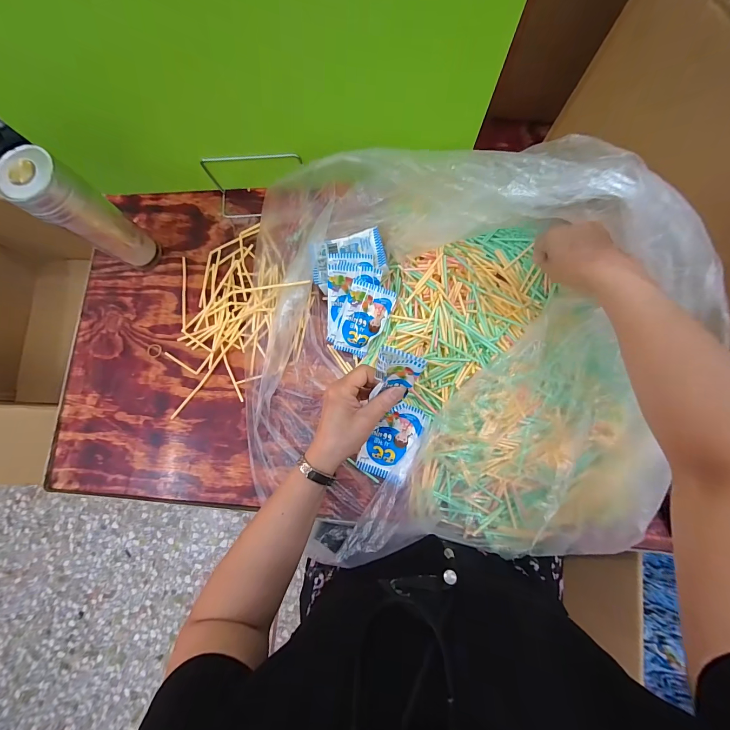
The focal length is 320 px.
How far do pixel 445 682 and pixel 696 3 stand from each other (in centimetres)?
52.8

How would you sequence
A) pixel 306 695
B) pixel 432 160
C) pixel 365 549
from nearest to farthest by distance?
pixel 306 695 < pixel 432 160 < pixel 365 549

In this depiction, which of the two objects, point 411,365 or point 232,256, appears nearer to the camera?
point 411,365

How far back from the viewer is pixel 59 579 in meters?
1.080

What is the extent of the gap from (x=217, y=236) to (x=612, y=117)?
54.1 cm

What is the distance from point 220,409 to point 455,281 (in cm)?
39.0

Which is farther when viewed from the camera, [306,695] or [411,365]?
[411,365]

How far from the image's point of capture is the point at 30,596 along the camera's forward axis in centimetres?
107.8

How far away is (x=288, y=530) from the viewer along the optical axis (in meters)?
0.337

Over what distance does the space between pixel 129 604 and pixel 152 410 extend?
1000 mm

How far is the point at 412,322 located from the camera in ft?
1.508

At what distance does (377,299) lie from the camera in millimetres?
444

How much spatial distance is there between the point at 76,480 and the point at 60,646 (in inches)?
42.36

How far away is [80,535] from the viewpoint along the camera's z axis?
108.9 centimetres

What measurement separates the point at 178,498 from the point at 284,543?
0.245m

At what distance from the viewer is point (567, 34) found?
1.441ft

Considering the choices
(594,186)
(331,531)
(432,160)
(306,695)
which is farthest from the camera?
(331,531)

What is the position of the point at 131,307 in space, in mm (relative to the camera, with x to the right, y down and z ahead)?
(-375, -92, 520)

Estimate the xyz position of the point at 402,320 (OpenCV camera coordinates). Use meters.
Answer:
(0.054, -0.063, 0.464)

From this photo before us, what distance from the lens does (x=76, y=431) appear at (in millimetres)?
504

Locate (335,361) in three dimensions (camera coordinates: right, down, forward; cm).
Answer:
(-4.4, -0.5, 49.0)

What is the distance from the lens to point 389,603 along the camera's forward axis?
0.239 meters
